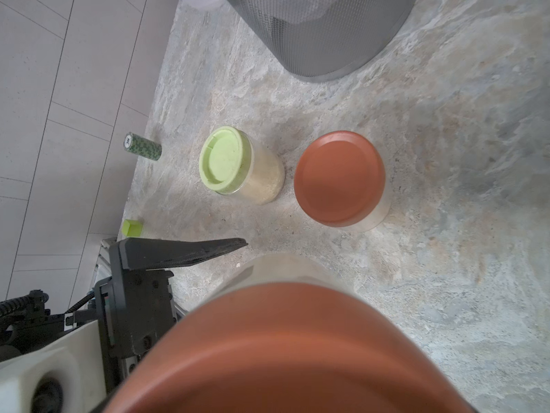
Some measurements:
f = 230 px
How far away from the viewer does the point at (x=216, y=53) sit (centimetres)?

about 51.7 centimetres

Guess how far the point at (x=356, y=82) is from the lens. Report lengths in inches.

about 13.2 inches

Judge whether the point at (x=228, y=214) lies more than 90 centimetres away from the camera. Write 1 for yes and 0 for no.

0

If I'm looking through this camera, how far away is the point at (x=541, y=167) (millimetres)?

about 221 millimetres

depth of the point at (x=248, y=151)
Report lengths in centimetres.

about 29.4 centimetres

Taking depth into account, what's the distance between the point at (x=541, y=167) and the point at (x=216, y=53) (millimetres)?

about 556 millimetres

